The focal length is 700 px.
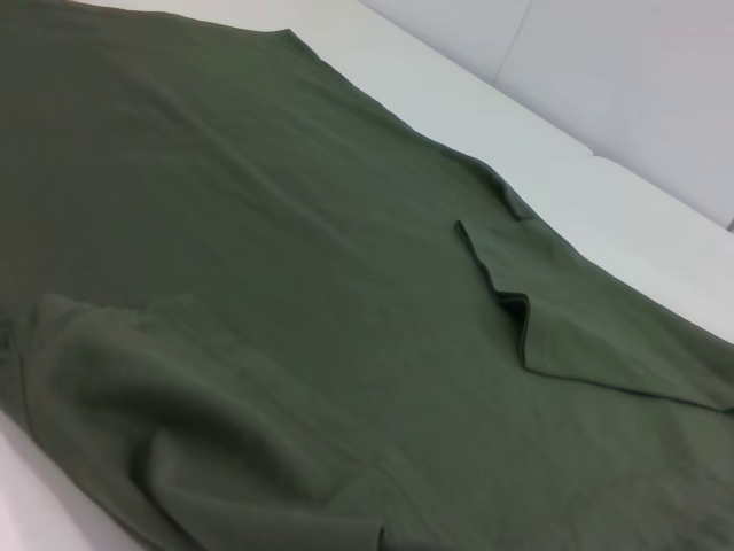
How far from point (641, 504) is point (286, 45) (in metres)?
0.617

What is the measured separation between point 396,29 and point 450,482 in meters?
0.923

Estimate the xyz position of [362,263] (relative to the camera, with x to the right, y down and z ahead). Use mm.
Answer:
(2, -11, 439)

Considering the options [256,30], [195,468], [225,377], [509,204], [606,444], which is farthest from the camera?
[256,30]

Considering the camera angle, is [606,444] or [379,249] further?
[379,249]

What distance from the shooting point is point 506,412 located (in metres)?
0.365

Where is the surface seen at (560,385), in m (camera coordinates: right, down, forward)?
(0.117, 0.061, 0.407)

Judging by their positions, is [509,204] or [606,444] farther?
[509,204]

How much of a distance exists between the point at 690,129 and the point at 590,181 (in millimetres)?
167

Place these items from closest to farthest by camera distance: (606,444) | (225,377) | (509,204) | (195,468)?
(195,468) < (225,377) < (606,444) < (509,204)

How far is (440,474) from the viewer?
0.308 meters

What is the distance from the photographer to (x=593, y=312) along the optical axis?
19.50 inches

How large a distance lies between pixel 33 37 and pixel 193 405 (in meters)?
0.403

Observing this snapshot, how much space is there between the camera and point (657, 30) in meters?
0.865

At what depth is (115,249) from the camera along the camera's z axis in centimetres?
35.7

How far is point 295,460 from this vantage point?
0.906 ft

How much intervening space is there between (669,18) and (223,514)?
0.839 m

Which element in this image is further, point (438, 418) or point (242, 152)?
point (242, 152)

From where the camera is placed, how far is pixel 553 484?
0.331 metres

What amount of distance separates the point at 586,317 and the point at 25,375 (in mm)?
357

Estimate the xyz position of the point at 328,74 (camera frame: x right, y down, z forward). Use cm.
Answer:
(-3.3, -22.1, 75.2)

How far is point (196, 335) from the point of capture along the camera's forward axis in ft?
1.061

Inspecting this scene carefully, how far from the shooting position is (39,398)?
263 mm
